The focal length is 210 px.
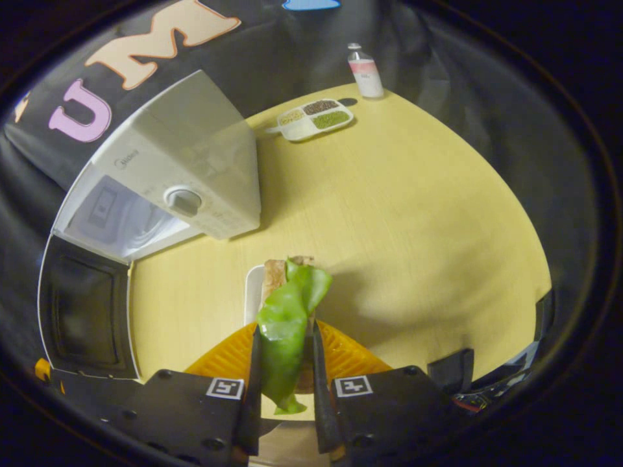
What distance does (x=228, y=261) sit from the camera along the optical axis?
11.68 inches

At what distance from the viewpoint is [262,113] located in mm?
489

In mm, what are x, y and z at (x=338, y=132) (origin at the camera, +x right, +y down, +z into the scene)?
(57, -215, 349)

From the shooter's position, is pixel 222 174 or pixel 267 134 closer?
pixel 222 174

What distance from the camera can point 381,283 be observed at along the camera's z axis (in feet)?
0.722

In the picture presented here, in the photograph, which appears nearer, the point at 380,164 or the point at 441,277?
the point at 441,277

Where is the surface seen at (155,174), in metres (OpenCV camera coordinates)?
(-0.155, -0.070, 0.159)

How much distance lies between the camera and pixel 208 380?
0.181 ft

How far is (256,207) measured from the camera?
0.922 feet

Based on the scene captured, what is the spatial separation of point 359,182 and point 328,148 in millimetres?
107

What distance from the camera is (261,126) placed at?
44.5cm

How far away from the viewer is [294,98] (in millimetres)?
478

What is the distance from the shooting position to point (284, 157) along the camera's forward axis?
14.16 inches

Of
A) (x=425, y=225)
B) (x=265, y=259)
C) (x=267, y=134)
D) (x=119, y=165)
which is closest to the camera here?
(x=119, y=165)

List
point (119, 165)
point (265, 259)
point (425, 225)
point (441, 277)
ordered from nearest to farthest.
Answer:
point (119, 165)
point (441, 277)
point (425, 225)
point (265, 259)

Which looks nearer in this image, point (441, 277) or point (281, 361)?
point (281, 361)

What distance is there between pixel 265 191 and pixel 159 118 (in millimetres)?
230

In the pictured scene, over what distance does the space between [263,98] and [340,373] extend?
0.646 metres

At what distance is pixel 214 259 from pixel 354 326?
0.785ft

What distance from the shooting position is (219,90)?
26.5 cm

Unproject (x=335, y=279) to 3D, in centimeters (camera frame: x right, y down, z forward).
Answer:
(2.9, 6.1, 23.8)

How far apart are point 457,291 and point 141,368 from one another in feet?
1.969

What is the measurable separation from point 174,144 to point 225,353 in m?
0.189
